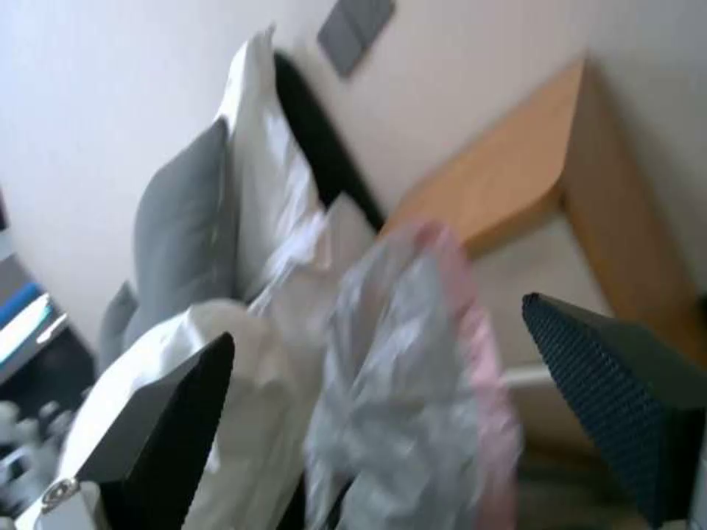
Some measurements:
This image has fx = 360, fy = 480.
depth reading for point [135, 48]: 43.3in
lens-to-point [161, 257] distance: 27.1in
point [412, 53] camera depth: 27.3in
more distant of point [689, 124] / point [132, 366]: point [689, 124]
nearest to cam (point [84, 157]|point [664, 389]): point [664, 389]
